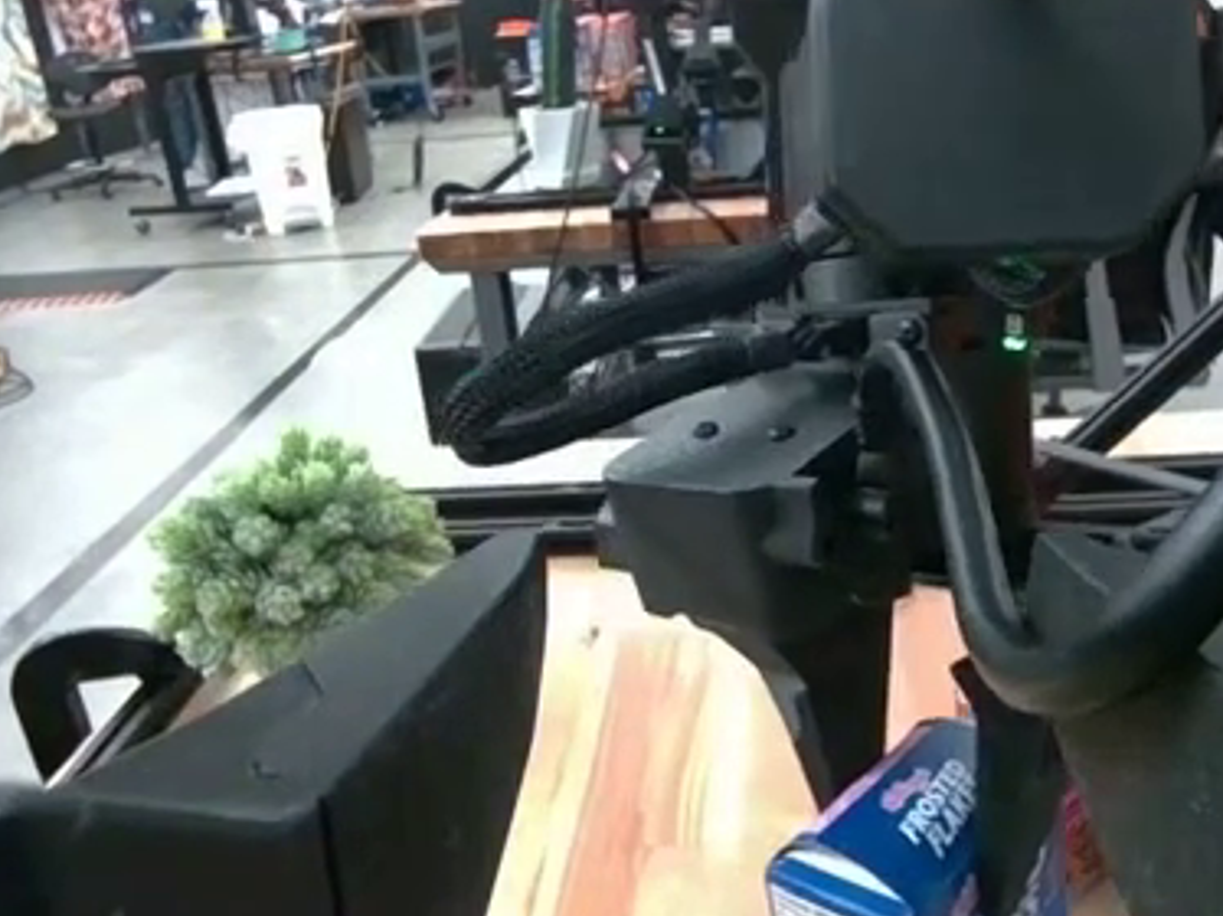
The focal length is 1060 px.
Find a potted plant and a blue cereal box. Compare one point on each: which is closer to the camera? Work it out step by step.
Potted plant: at (312, 538), depth ≈ 54.9 cm
Blue cereal box: at (871, 881), depth ≈ 23.0 cm
Compare the depths: 23.0 < 54.9
Closer to the camera: blue cereal box
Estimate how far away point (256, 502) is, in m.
0.551
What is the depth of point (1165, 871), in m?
0.081
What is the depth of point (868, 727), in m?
0.282
